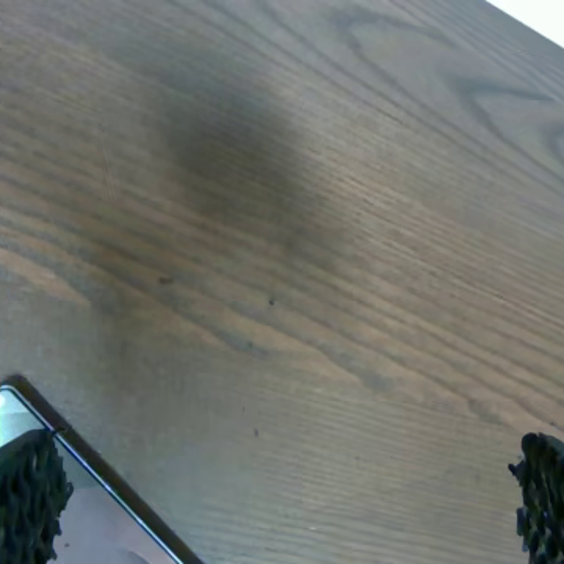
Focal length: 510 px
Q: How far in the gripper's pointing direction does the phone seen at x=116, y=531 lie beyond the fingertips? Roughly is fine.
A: 4 in
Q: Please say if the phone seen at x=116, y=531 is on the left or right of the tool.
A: Left
